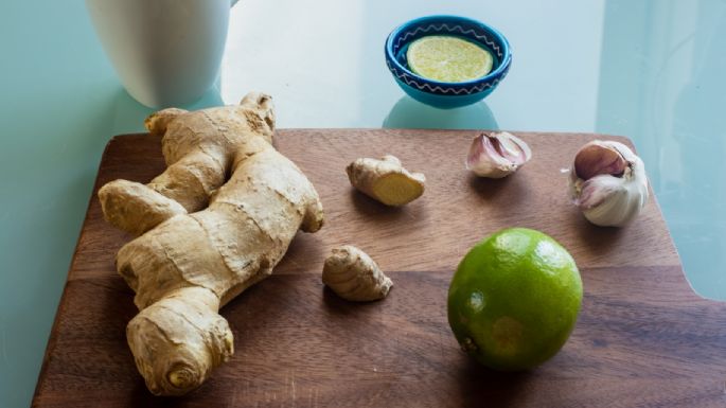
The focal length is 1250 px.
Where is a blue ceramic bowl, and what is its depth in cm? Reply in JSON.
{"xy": [440, 88], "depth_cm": 66.9}
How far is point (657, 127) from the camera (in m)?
0.72
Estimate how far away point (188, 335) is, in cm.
52.2
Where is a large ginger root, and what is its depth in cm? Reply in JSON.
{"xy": [205, 233], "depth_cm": 55.9}
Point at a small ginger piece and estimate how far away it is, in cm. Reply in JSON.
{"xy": [386, 180], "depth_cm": 61.5}
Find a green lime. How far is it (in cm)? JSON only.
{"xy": [514, 299], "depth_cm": 52.6}
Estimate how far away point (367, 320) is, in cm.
57.3
